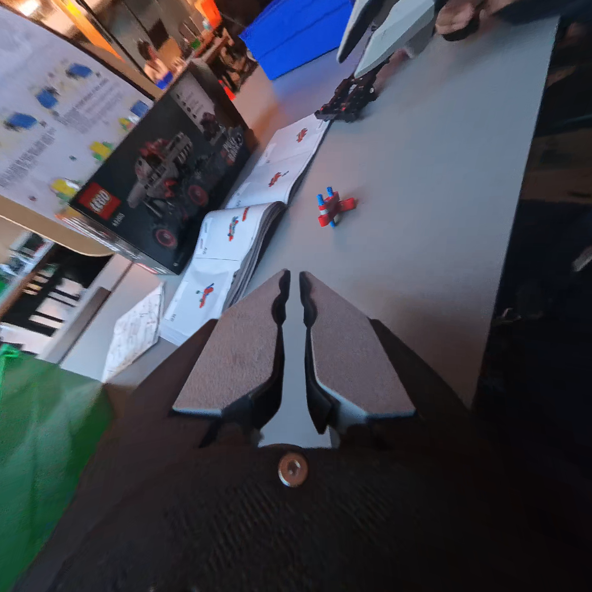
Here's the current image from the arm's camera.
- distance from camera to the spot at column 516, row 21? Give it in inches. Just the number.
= 9.3
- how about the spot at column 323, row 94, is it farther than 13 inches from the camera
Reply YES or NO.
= YES
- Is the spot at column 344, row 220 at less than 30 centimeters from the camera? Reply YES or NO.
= YES
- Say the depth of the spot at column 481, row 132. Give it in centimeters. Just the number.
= 19.6
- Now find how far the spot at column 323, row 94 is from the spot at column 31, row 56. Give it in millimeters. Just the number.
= 466
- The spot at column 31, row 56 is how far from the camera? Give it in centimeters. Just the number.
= 39.2
